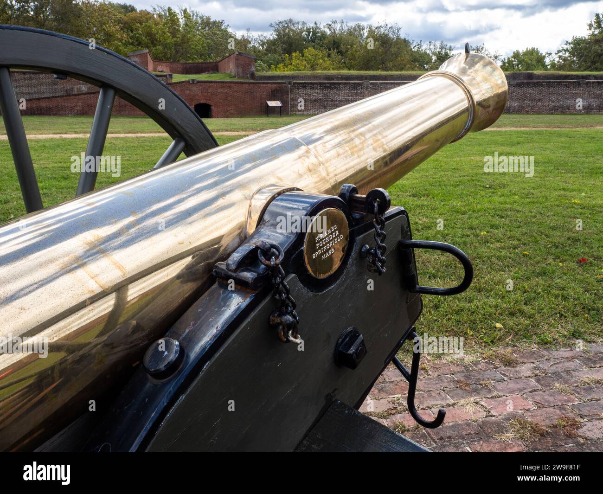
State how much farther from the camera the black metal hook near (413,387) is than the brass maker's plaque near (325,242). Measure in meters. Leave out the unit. 0.40
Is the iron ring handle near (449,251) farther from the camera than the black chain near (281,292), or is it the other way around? iron ring handle
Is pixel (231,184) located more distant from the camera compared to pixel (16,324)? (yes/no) yes
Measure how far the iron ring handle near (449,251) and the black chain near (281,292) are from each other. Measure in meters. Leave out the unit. 0.34
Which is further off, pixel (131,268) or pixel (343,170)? pixel (343,170)
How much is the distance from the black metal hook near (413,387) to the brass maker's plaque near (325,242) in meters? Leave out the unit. 0.53
